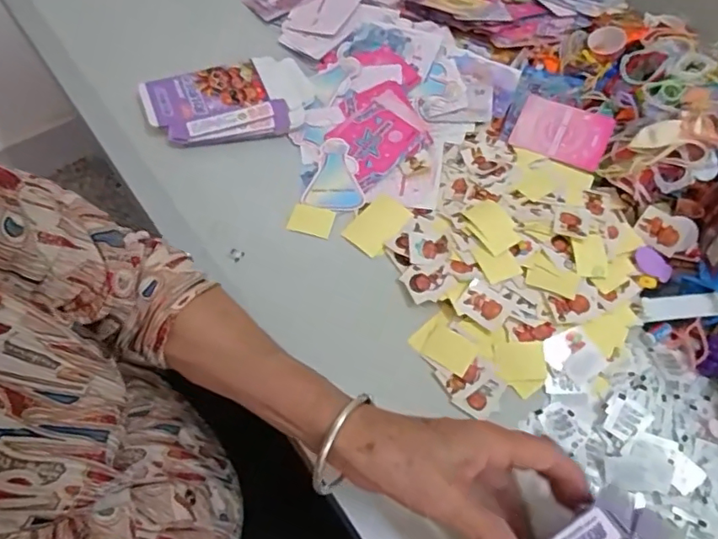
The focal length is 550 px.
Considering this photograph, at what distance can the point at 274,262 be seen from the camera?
0.486 m

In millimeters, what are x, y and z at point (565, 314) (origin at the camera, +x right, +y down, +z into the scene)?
(166, 36, 443)

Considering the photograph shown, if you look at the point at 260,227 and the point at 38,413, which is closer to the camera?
the point at 38,413

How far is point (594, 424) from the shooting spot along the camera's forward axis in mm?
424

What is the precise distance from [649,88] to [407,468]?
0.441 metres

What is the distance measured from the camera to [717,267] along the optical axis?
0.446 meters

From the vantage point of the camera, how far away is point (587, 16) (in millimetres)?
601

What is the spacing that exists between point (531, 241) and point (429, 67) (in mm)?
223

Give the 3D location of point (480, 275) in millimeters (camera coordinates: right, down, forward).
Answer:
(103, 5, 465)

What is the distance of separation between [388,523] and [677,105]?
17.55 inches

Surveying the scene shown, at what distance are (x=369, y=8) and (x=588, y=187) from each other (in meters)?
0.315

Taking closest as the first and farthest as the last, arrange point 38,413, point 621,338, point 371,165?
point 38,413, point 621,338, point 371,165

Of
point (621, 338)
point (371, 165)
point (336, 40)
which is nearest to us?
point (621, 338)

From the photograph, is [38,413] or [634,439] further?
[634,439]

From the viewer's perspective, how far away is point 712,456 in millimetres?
407

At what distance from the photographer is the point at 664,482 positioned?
1.302 ft

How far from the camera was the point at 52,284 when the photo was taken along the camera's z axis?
0.301 metres

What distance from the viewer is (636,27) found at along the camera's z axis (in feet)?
1.915

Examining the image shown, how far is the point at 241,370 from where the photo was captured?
345 mm

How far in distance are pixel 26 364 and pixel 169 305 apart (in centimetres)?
9.8

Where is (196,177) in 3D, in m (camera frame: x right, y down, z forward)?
(-0.156, -0.089, 0.527)

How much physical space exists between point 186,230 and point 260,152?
11.1cm

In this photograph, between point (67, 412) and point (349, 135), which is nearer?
point (67, 412)
